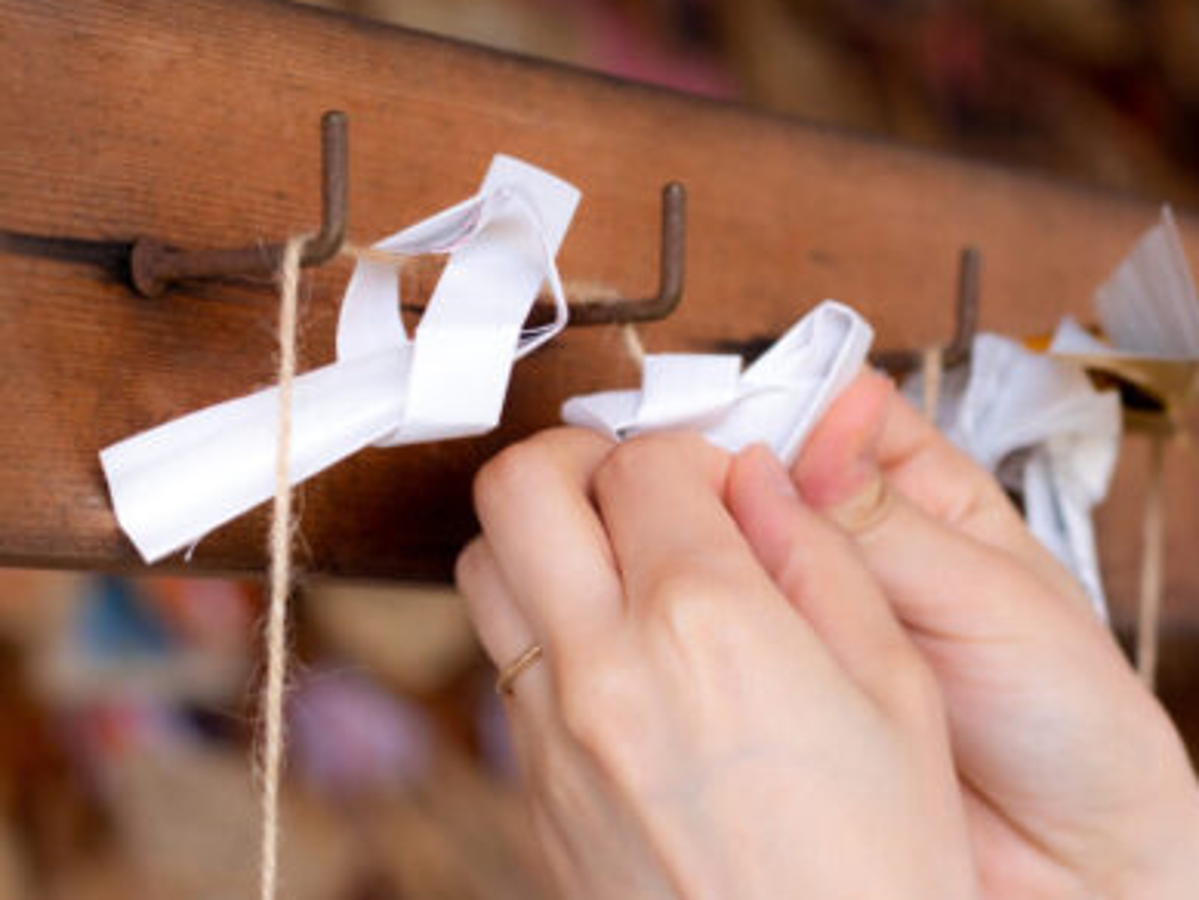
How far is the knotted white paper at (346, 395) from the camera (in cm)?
55.4
